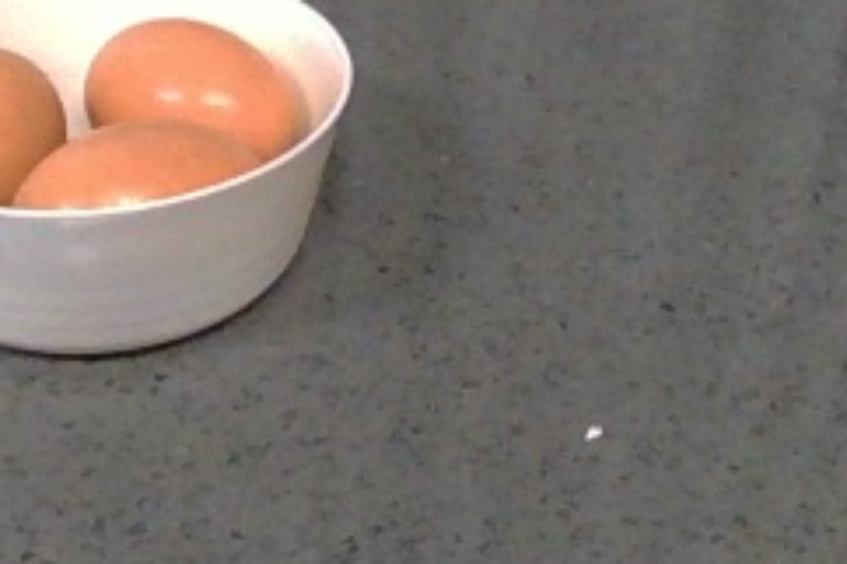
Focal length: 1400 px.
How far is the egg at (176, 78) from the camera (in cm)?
34.2
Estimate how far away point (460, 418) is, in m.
0.28
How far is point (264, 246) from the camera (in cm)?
29.9
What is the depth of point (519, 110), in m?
0.40
